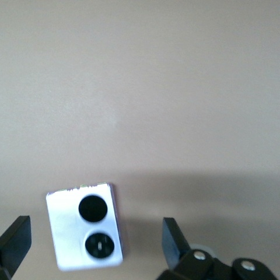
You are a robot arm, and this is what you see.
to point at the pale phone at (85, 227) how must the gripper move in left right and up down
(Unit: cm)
left: 1.7 cm; down: 3.9 cm
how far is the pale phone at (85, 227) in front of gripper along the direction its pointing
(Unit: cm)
6.9 cm
